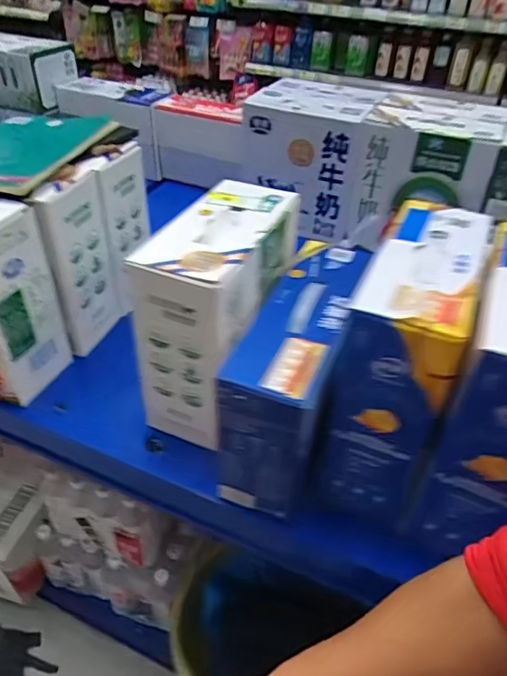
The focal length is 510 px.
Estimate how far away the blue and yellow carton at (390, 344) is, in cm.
62.9
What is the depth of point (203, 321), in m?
0.664
